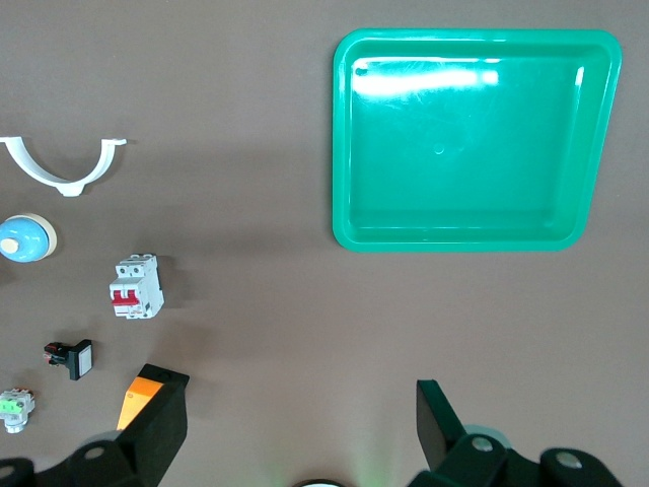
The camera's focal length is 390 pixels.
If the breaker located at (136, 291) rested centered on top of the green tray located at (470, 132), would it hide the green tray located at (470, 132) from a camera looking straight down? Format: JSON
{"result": "no"}
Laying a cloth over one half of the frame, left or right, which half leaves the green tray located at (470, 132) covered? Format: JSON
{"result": "right"}
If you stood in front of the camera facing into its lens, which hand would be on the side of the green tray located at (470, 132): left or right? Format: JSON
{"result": "left"}
